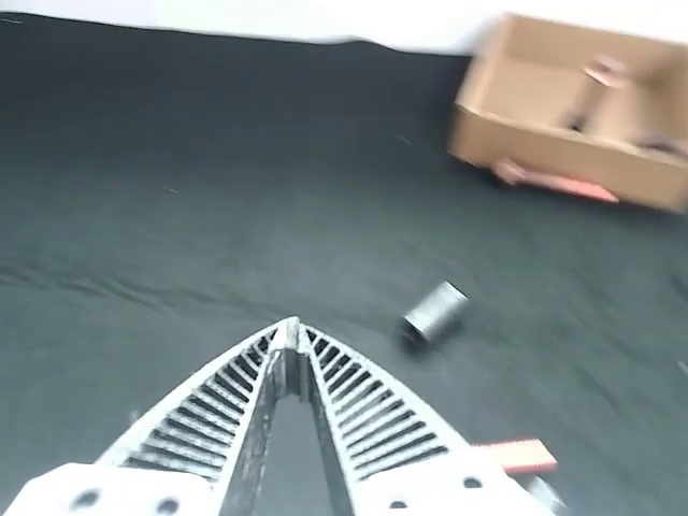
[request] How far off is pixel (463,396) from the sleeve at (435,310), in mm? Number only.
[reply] 60
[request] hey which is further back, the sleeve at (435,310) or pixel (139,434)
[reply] sleeve at (435,310)
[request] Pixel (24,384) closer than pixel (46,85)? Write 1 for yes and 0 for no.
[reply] 1
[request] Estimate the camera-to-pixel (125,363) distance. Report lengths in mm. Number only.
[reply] 316
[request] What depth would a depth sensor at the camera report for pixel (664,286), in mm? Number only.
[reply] 362
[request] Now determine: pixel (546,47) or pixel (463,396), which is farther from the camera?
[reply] pixel (546,47)
